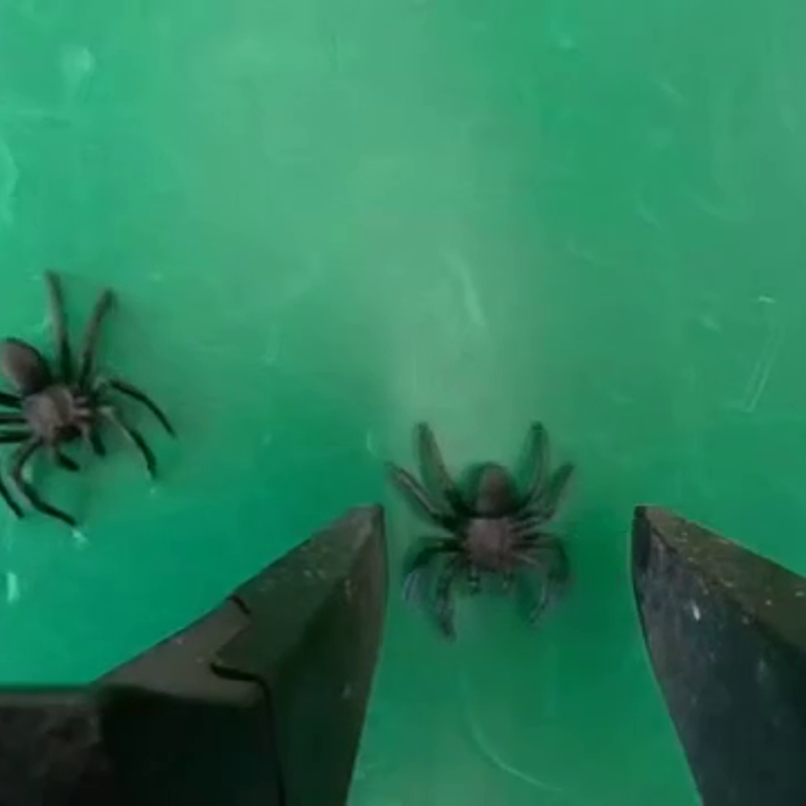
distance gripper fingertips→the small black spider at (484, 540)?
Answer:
0.4 cm.
